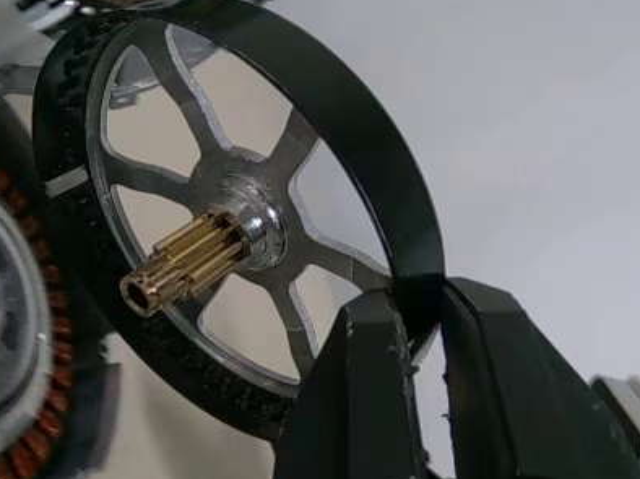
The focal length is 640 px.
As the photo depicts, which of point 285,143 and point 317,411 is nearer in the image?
point 317,411

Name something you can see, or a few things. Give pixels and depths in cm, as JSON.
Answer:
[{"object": "spoked rotor", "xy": [239, 220], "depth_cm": 11.4}]

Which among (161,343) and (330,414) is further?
(161,343)

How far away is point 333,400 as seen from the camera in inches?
2.82

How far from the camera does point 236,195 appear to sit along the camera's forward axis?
11.8 centimetres

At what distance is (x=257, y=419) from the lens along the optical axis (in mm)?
148

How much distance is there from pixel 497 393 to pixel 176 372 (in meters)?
0.106

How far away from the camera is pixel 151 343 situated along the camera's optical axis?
0.154m

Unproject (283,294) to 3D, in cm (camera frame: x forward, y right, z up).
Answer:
(12.3, -0.7, -1.0)

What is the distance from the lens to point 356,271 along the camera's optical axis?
11.2 centimetres

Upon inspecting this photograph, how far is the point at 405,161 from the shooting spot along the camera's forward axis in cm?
9.9

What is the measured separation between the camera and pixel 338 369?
76 millimetres

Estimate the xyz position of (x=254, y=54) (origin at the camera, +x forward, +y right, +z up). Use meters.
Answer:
(0.096, -0.010, 0.028)

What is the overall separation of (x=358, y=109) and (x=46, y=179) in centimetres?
8.7

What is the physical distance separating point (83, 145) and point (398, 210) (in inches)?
3.04

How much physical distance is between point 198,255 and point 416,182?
40 mm

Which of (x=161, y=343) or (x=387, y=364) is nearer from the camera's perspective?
(x=387, y=364)

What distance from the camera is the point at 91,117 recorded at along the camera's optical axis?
0.438 feet
